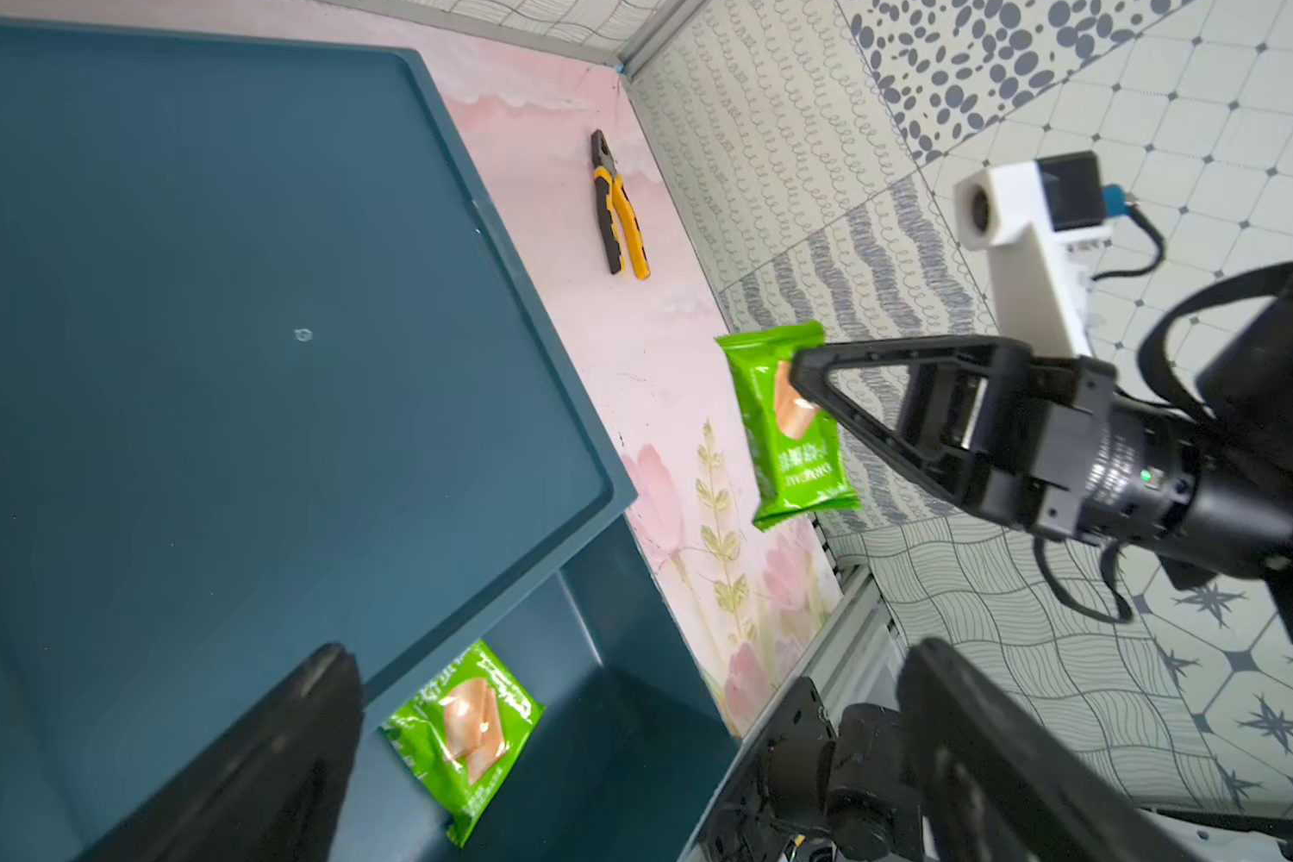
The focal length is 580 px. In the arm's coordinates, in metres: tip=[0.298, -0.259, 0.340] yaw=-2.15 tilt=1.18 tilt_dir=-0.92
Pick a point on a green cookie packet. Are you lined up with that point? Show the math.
Green cookie packet: pixel (463, 724)
Spot straight below the gripper: (409, 708)
Offset right in the image ≈ 0.042 m
Offset up in the image ≈ -0.001 m
Image right, in the arm's axes = (cos(yaw), sin(yaw)) = (cos(-2.15), sin(-2.15)) = (-0.547, -0.837)
Image up, in the arm's axes = (-sin(yaw), cos(yaw)) = (0.837, -0.547)
Move = offset right × image right + offset up × image up = 0.042 × (-0.547, -0.837) + (-0.001) × (0.837, -0.547) = (-0.024, -0.035) m
New position = tip + move = (0.298, -0.259) + (-0.024, -0.035) = (0.274, -0.294) m
Distance to move = √((-0.024)² + (-0.035)²) = 0.042 m
Lined up (within 0.02 m)? 0.042 ≥ 0.02, so no
